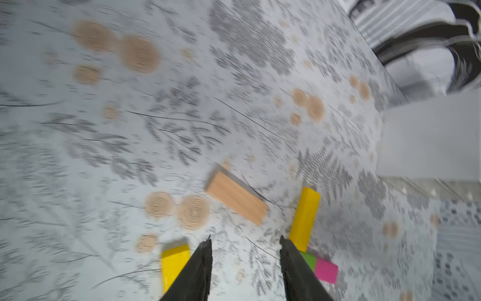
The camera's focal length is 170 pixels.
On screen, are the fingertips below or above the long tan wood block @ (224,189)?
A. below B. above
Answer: A
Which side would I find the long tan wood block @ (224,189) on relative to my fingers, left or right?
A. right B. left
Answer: B
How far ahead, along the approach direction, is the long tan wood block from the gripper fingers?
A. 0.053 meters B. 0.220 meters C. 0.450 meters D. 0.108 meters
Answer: D
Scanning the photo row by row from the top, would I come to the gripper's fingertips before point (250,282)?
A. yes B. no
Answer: A
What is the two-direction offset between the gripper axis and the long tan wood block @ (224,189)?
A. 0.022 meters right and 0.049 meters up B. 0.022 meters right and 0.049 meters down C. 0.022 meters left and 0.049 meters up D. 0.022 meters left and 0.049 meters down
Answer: D
